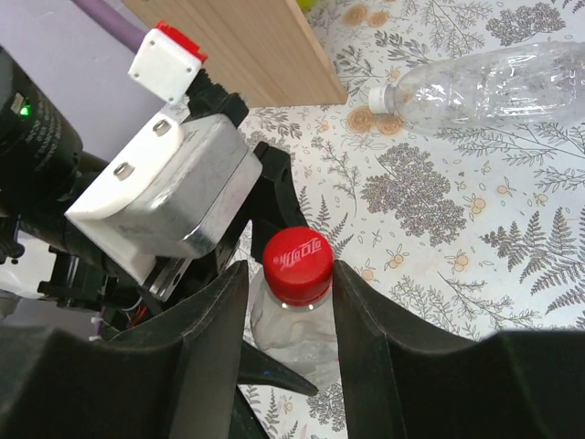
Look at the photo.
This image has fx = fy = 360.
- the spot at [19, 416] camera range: 3.1 cm.
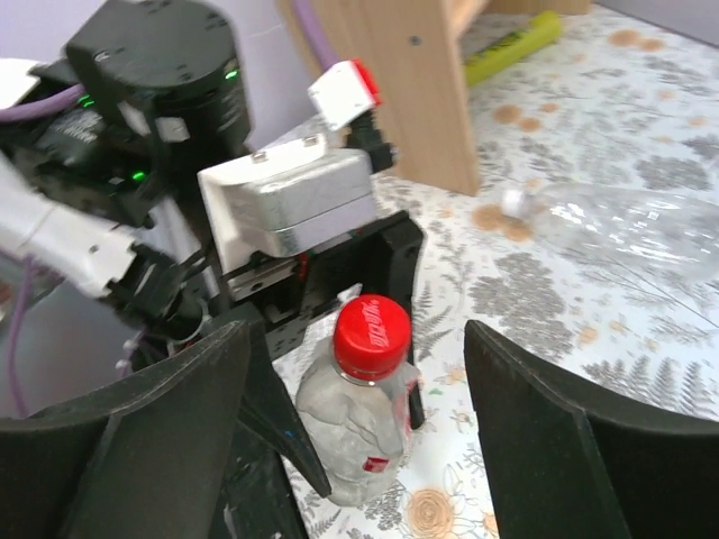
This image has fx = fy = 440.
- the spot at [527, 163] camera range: 55.0 cm.
